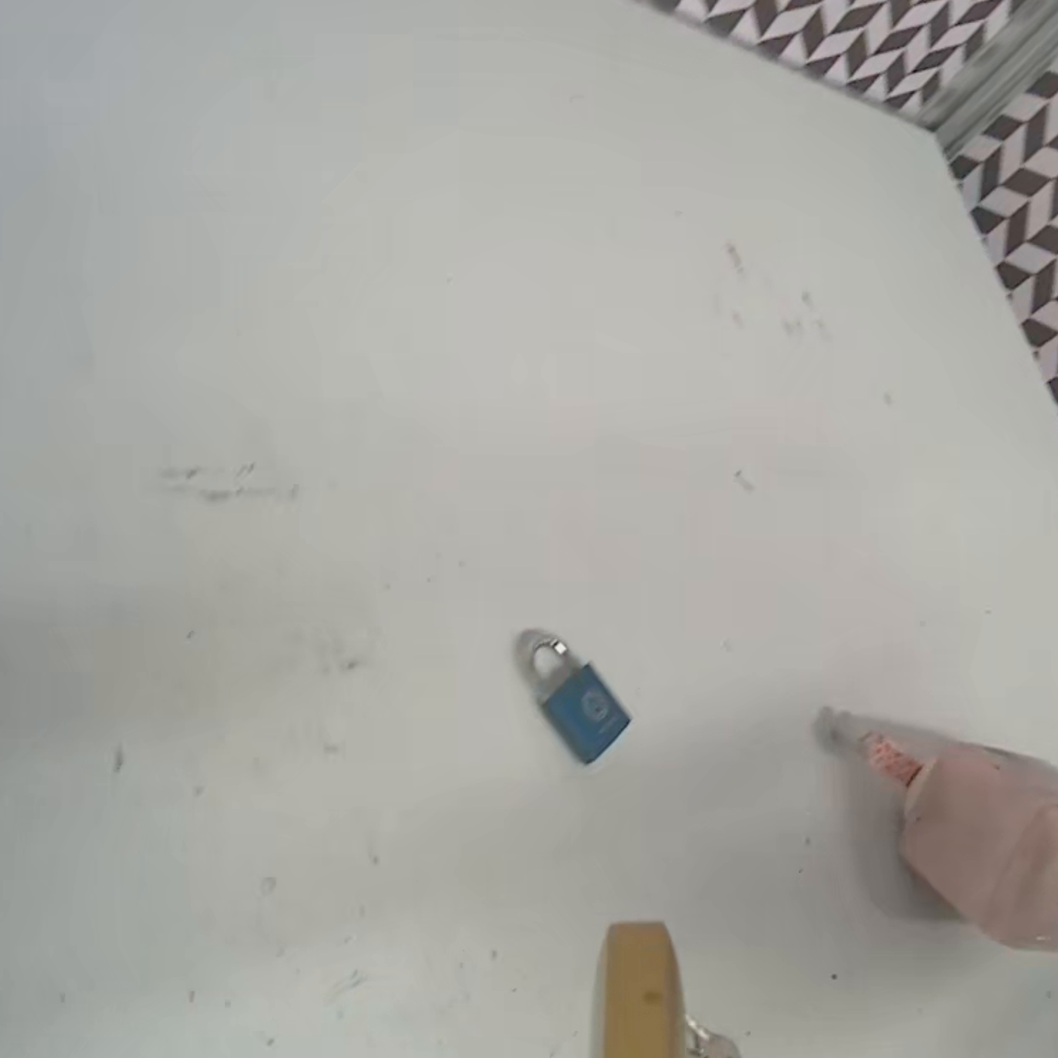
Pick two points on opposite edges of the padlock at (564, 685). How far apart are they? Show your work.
Actual span ≈ 4.6 cm
Edges: (526, 631), (609, 747)
Span in the image = √((609 − 526)² + (747 − 631)²) = 143 px
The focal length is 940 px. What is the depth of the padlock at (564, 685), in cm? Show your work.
Distance = focal length × actual span ÷ span in the image = 940 × 4.6 ÷ 143 = 30.2 cm
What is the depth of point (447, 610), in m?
0.311
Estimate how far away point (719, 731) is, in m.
0.366
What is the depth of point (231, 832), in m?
0.246
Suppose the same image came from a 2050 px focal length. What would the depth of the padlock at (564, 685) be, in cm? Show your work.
Distance = focal length × actual span ÷ span in the image = 2050 × 4.6 ÷ 143 = 65.9 cm
